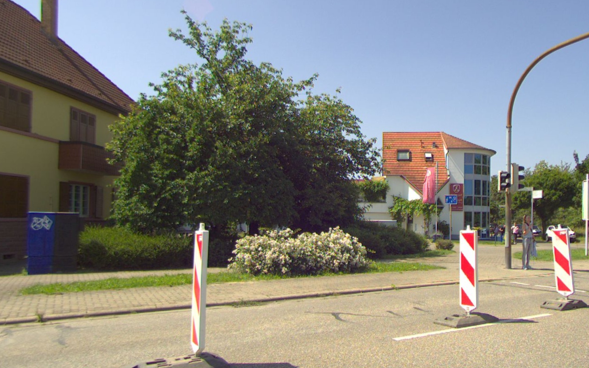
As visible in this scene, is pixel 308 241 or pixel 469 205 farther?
pixel 469 205

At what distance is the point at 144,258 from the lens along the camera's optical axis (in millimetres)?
13545

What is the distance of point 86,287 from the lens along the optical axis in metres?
8.78

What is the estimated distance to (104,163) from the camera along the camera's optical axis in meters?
21.5

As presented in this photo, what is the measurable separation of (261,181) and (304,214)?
2.83m

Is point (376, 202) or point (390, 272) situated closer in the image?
point (390, 272)

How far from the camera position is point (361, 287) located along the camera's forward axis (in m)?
9.32

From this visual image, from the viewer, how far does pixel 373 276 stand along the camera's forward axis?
10.7 metres

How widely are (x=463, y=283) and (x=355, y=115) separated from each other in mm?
14852

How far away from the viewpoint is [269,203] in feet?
49.4

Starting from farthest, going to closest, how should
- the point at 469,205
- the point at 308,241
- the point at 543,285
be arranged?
the point at 469,205, the point at 308,241, the point at 543,285

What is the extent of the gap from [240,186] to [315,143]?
13.3 feet

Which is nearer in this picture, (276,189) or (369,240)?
(276,189)

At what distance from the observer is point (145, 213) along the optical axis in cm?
1430

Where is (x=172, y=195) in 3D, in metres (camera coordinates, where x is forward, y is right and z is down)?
(14.65, -3.77, 0.36)

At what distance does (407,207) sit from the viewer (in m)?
39.1

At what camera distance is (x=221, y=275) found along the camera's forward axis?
33.9 feet

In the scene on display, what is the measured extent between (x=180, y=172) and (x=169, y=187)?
79 cm

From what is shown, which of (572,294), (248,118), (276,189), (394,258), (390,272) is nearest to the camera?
(572,294)

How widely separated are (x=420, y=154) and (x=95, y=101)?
29450 millimetres

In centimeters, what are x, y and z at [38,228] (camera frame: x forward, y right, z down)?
(1267, -673, 114)

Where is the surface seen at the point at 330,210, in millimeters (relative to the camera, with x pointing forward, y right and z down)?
(17326, 1399, 960)

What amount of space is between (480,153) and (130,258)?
36.3 meters
